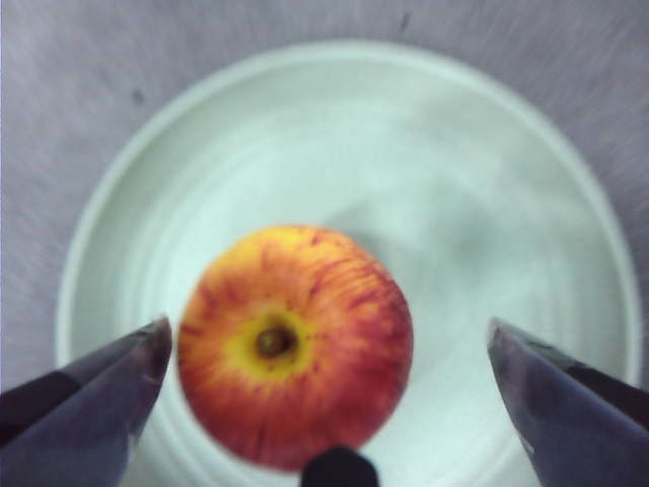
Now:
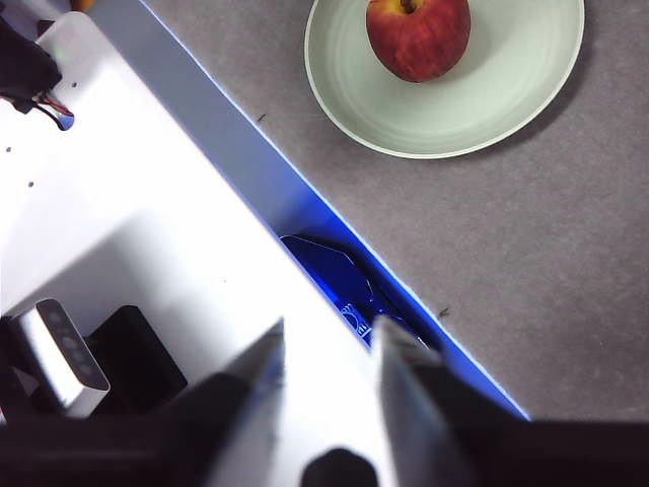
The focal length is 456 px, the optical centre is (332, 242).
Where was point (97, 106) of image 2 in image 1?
out of view
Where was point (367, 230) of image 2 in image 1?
out of view
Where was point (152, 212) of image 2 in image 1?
out of view
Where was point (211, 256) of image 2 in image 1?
out of view
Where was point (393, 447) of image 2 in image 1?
on the gripper
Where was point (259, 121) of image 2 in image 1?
out of view
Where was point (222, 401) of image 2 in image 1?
on the gripper
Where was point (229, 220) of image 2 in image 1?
out of view
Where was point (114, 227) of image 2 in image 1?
out of view
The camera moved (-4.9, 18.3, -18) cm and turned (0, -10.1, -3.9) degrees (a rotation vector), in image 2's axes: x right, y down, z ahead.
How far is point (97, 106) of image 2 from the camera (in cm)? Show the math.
In image 1: out of view, so can't triangulate
Depth by eye ~ 43.4 cm
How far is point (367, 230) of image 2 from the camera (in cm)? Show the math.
In image 1: out of view, so can't triangulate
Depth by eye ~ 35.3 cm
